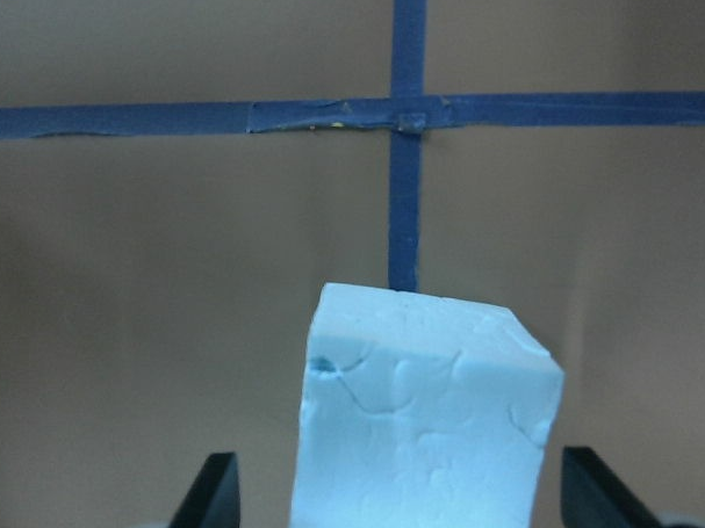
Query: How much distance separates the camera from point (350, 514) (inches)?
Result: Approximately 5.8 in
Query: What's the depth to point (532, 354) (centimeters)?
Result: Approximately 15.2 cm
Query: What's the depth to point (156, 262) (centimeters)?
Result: Approximately 20.5 cm
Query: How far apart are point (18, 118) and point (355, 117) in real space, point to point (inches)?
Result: Approximately 4.9 in
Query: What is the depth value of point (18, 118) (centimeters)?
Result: Approximately 19.9 cm
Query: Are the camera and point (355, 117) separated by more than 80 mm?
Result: Yes
